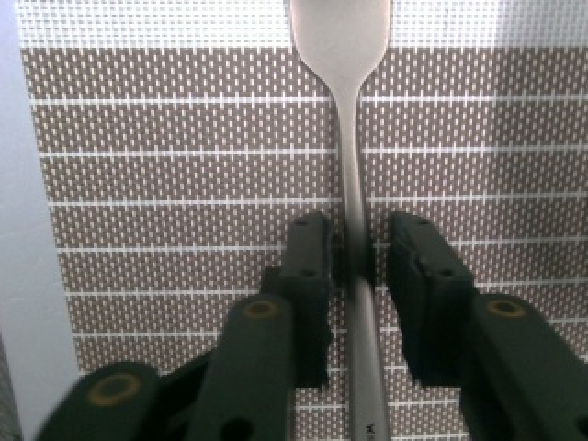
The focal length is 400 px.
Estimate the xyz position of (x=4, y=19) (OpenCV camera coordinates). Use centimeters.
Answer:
(-6.6, -4.6, 9.6)

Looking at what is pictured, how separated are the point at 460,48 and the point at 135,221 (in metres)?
0.094

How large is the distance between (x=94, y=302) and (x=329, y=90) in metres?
0.086

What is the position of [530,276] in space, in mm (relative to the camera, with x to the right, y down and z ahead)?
(68, 16, 110)

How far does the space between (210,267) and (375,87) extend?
6.4 cm

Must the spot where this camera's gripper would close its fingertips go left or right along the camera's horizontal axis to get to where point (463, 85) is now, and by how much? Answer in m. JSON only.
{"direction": "right", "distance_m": 0.026}

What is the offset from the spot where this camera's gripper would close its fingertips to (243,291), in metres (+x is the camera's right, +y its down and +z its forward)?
(-0.031, 0.013, 0.002)

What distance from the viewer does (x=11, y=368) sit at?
0.120 meters

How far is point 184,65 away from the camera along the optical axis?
9.7cm

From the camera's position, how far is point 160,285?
113 mm

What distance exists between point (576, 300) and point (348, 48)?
97mm

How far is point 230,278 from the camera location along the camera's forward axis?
0.368ft

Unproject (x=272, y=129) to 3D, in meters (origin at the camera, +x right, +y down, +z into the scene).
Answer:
(-0.005, -0.023, 0.101)

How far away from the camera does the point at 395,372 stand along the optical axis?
0.380 ft

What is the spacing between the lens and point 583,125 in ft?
0.327

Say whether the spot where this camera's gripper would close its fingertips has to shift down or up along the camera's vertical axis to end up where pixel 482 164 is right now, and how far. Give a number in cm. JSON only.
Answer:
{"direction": "up", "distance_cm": 2.1}

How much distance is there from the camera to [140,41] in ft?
0.315

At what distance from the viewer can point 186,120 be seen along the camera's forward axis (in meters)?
0.101

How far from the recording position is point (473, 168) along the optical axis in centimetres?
10.3

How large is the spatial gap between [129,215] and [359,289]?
0.063 metres

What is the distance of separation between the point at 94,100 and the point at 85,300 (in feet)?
0.178

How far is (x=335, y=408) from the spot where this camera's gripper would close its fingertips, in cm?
4.9
